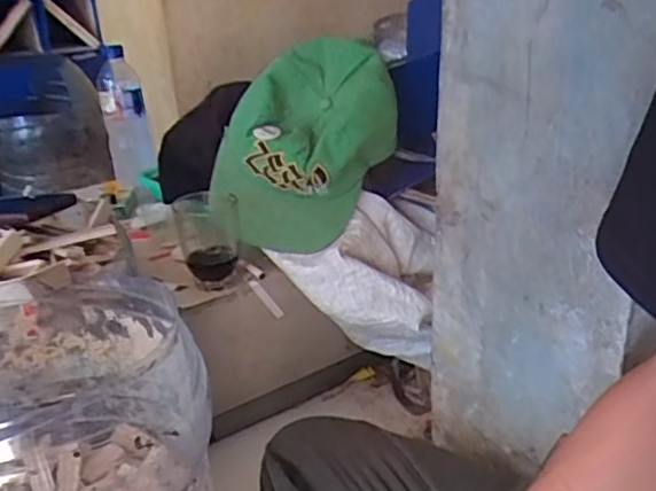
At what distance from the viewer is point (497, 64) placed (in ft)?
1.822

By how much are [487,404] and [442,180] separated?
0.230 m

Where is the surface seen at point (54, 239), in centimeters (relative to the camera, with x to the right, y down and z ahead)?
(-27.1, -0.6, 66.2)

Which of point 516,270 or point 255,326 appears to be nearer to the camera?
point 516,270

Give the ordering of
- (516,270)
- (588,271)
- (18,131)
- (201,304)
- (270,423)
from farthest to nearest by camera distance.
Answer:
1. (18,131)
2. (270,423)
3. (201,304)
4. (516,270)
5. (588,271)

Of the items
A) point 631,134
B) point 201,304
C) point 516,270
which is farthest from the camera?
point 201,304

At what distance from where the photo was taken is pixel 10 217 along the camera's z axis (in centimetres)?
64.2

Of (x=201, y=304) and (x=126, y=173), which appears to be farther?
(x=126, y=173)

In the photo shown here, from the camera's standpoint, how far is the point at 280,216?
2.494 ft

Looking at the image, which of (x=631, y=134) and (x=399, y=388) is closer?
(x=631, y=134)

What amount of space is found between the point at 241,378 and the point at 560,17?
51.7 cm

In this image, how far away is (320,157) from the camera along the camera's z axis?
2.447ft

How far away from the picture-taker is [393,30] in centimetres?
126.4

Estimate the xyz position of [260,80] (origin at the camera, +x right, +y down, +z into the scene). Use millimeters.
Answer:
(-76, -187, 762)

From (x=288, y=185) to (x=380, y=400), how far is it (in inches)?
12.48

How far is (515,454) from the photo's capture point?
2.159 feet

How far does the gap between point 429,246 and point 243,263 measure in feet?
0.788

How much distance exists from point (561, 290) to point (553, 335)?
45mm

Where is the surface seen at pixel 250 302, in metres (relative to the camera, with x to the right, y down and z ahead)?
(-0.088, 0.064, 0.759)

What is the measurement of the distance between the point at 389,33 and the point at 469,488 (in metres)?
0.923

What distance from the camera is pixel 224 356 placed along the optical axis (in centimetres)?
76.6

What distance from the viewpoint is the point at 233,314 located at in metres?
0.752

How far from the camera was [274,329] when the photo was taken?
0.794m
